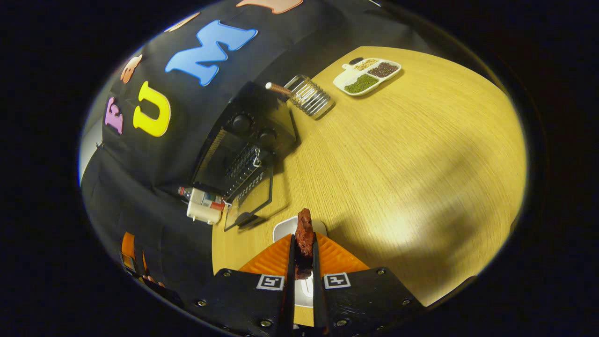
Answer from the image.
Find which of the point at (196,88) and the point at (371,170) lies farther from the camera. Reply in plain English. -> Between the point at (196,88) and the point at (371,170), the greater distance from the camera belongs to the point at (196,88).
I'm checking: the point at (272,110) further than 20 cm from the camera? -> Yes
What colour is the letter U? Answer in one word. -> Yellow
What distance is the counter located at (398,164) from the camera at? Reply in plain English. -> The camera is separated from the counter located at (398,164) by 15.0 cm.
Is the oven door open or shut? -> The oven door is open.
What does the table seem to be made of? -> The table seems to be made of light wood.
